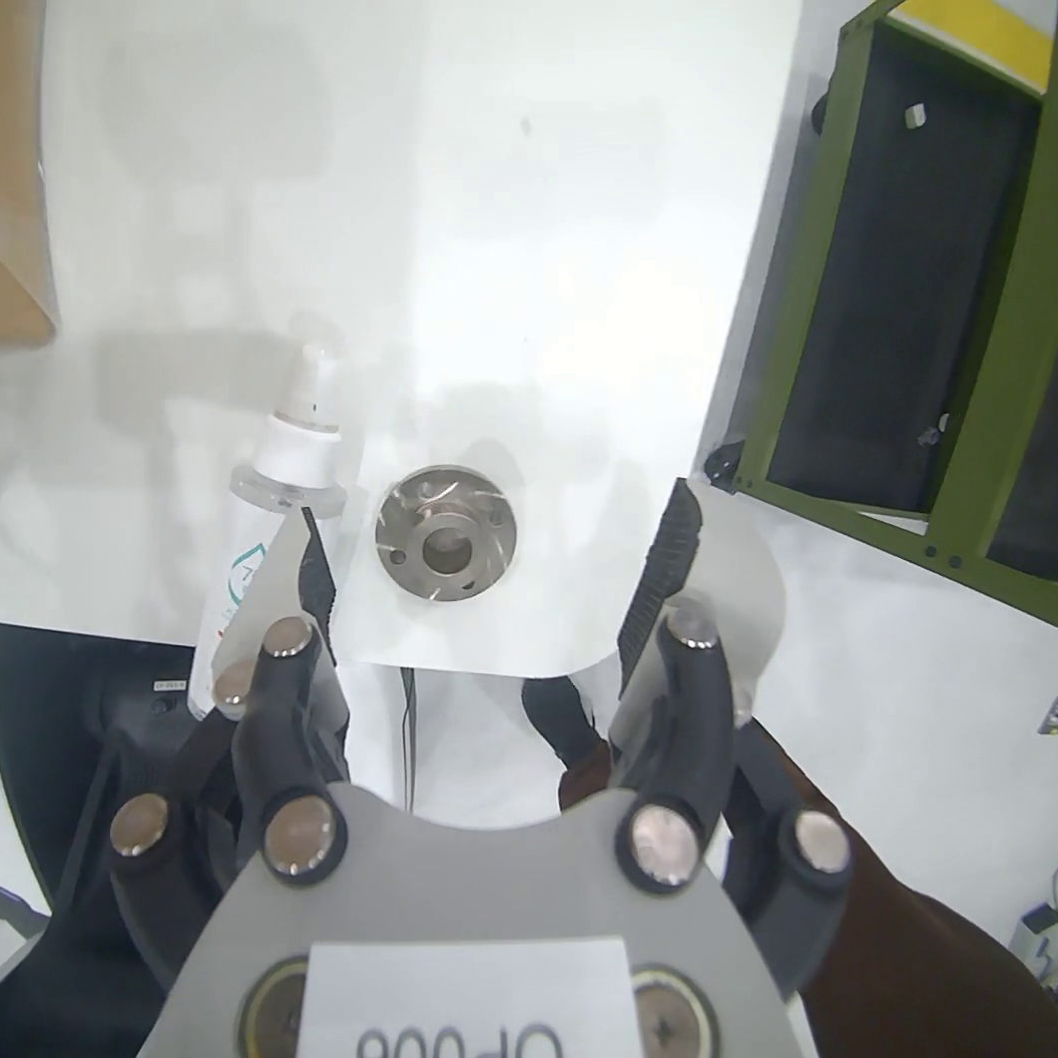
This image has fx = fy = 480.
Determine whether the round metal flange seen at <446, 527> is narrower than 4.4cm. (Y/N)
N
